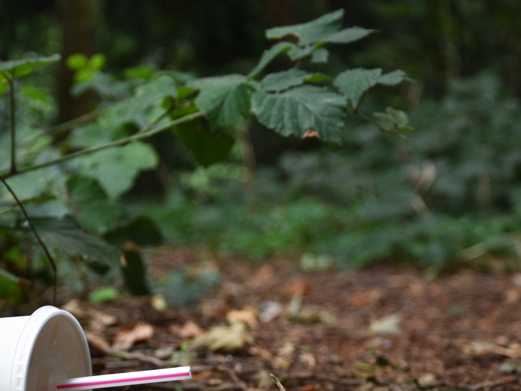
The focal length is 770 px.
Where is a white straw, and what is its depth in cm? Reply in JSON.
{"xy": [127, 379], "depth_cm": 44.6}
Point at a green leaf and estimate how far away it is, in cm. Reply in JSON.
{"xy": [301, 112], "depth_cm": 51.5}
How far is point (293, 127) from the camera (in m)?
0.510
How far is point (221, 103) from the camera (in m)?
0.529
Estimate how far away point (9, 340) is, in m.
0.426
